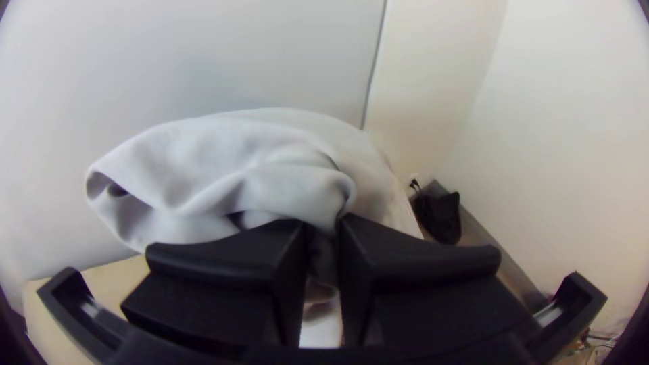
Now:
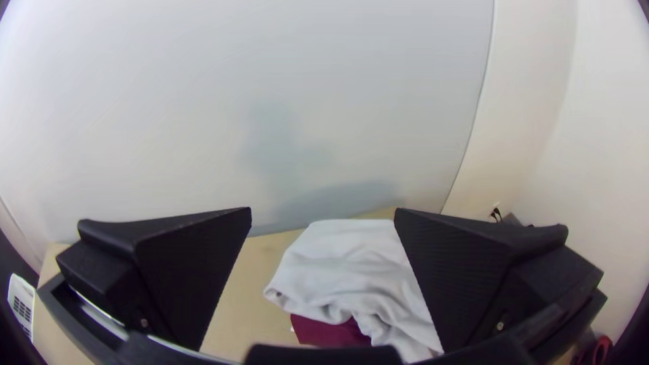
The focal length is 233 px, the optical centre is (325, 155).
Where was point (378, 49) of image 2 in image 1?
[241, 66]
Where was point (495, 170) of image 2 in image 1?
[403, 149]
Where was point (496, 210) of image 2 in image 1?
[415, 181]
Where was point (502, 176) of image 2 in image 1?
[414, 152]
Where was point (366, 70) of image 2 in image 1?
[231, 89]
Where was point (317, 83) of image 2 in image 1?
[186, 110]
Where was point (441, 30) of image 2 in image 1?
[316, 32]
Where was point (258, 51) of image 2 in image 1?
[130, 94]
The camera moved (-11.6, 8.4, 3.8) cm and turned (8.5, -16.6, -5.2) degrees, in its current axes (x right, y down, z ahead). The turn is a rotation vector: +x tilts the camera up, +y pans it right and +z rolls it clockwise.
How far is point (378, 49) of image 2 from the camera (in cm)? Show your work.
Same point in image 1: (241, 66)
Lens distortion: too large to triangulate
Estimated depth ≈ 38.1 cm
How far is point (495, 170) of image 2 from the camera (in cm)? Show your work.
Same point in image 1: (403, 149)
Lens distortion: too large to triangulate
Estimated depth ≈ 77.0 cm
